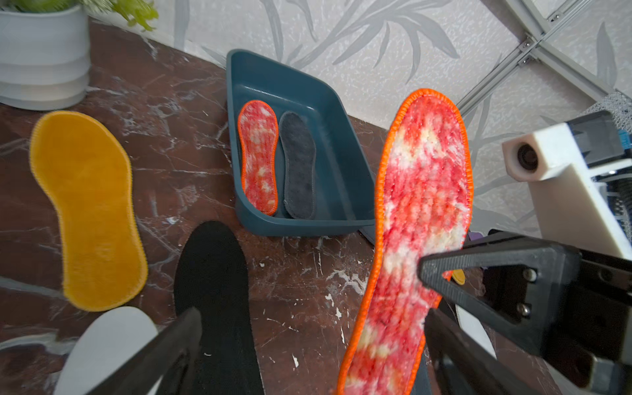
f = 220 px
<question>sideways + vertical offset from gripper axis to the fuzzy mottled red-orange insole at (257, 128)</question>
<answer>left by 102 millimetres / up by 10 millimetres</answer>
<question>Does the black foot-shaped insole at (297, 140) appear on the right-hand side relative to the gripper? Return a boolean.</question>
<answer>false</answer>
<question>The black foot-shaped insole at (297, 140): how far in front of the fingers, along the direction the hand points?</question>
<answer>about 385 millimetres</answer>
